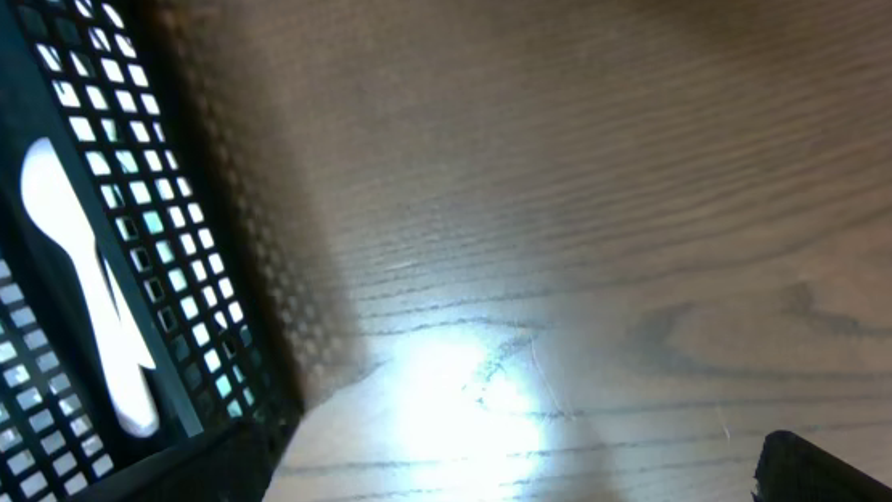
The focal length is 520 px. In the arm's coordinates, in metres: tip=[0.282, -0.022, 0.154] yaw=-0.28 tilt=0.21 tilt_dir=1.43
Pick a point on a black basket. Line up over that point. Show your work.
Black basket: pixel (89, 97)
Where the gripper would land: (519, 269)
Error right in the image ≈ -0.157 m
Error up in the image ≈ 0.076 m
Image right, in the arm's axes = (cos(yaw), sin(yaw)) = (cos(-0.28), sin(-0.28)) = (0.961, -0.276)
Image up, in the arm's axes = (-sin(yaw), cos(yaw)) = (0.276, 0.961)
Move = error right × image right + error up × image up = -0.157 × (0.961, -0.276) + 0.076 × (0.276, 0.961) = (-0.130, 0.116) m
Target = tip + move = (0.282, -0.022) + (-0.130, 0.116) = (0.152, 0.094) m
Length of the move = √((-0.130)² + 0.116²) = 0.174 m
Lined up before moving (within 0.02 m)? 0.174 ≥ 0.02, so no
